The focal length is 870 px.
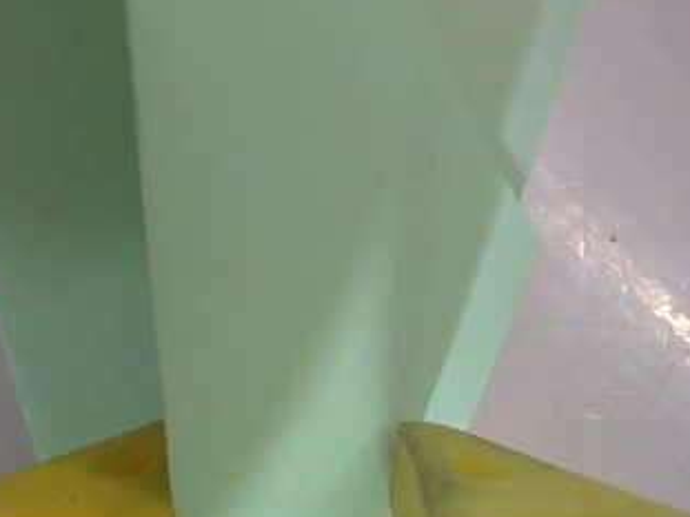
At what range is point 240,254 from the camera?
10.8 centimetres

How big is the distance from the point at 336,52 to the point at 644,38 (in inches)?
2.05

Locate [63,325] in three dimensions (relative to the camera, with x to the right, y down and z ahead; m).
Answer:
(-0.034, 0.008, 0.105)

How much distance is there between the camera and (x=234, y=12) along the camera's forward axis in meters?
0.116

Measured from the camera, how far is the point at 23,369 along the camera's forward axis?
0.104 metres

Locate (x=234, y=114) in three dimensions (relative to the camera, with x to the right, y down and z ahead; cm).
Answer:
(-1.5, -1.9, 11.3)

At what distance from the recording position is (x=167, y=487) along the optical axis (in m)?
0.077

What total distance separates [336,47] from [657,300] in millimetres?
58

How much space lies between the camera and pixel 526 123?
0.418ft

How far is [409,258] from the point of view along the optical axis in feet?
0.378

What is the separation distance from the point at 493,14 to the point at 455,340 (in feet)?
0.160

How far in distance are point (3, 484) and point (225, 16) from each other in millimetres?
67

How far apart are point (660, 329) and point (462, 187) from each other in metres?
0.035

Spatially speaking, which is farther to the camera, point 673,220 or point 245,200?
point 673,220

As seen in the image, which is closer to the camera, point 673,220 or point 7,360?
point 7,360

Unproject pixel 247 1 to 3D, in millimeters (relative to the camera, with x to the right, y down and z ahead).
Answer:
(-13, -36, 117)

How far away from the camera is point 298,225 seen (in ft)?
0.366

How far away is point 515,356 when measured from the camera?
12.1 cm

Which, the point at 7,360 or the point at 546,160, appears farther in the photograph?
the point at 546,160

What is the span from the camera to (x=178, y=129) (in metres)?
0.111

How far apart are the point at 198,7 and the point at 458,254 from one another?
0.159ft
